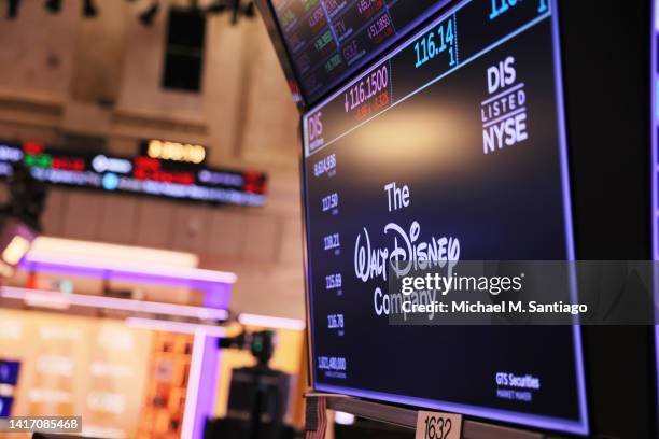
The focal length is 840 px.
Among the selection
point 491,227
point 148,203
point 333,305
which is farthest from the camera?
point 148,203

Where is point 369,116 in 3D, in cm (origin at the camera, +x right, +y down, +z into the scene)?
(9, -22, 180)

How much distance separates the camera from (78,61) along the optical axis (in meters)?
8.86

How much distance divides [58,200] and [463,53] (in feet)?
23.5

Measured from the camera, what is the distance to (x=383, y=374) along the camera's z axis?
5.61ft

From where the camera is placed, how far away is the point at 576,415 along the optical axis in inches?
43.3

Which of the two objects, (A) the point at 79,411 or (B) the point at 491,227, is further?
(A) the point at 79,411

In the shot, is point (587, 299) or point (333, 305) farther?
point (333, 305)

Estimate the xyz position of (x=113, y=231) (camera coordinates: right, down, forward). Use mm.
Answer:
(-2089, 120, 8102)

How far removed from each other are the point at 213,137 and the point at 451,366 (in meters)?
7.56

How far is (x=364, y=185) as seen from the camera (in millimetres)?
1824

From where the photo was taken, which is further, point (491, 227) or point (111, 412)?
point (111, 412)

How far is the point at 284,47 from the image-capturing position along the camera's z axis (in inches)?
88.7

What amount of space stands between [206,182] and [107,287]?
155 centimetres

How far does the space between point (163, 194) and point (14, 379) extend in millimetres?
2430

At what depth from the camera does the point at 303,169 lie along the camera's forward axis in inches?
87.0

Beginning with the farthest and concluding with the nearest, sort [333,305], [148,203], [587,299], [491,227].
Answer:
1. [148,203]
2. [333,305]
3. [491,227]
4. [587,299]

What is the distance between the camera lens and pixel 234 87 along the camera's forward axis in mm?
8844

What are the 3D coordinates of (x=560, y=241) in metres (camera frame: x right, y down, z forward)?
(0.32, 0.03, 1.15)

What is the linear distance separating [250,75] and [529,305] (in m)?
7.90

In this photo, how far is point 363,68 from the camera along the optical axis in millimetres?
1861

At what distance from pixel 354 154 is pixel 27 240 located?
3.79m

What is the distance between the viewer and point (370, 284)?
179cm
